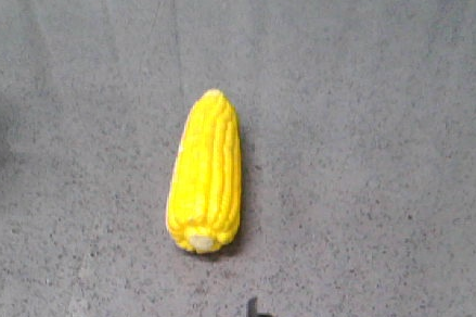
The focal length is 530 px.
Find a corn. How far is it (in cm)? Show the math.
Pixel: (202, 212)
Endpoints: (174, 170), (240, 170)
Size in the image = 240 − 174 = 66 px
True size ≈ 4.8 cm
Depth = focal length × true size / size in the image = 530 × 4.8 / 66 = 38.5 cm
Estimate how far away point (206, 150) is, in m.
0.393
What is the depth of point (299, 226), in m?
0.400
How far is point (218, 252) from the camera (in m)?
0.382
